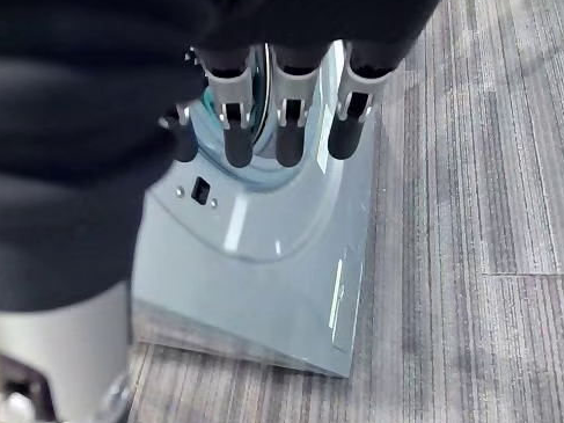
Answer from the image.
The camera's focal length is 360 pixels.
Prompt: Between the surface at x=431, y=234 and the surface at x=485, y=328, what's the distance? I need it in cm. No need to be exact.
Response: 17 cm

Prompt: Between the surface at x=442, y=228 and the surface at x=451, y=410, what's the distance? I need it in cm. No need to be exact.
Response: 28 cm

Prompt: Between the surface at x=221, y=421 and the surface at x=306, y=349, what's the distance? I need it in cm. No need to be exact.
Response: 35 cm

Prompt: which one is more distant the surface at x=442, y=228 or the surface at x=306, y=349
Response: the surface at x=442, y=228

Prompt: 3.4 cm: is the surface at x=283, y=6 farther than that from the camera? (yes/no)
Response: yes

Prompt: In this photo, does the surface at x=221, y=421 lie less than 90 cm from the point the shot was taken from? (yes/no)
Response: yes

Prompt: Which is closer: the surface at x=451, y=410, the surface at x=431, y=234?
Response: the surface at x=451, y=410

